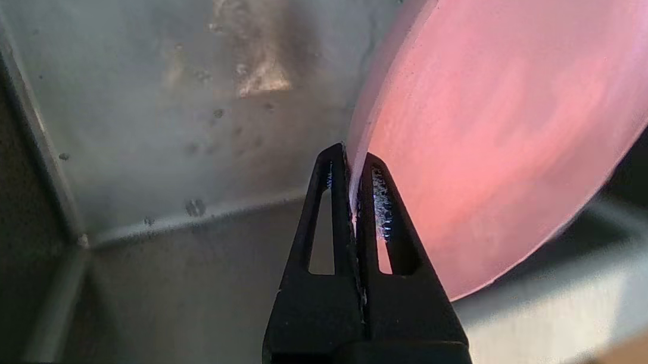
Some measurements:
How far does the camera sit from point column 315, row 106? Roughly is fine.
41 cm.
how far away is point column 305, row 132 from point column 110, row 181
Roughly is fine.
20 cm.
Point column 550, row 345 to point column 315, row 106, how far? Roughly is fine.
31 cm.
I'm trying to tell which is farther from the camera, point column 25, row 243 or point column 110, row 181.
Point column 110, row 181.
Please tell me the depth of point column 305, row 132 as seen from the camera. Roughly is fine.
42 cm.
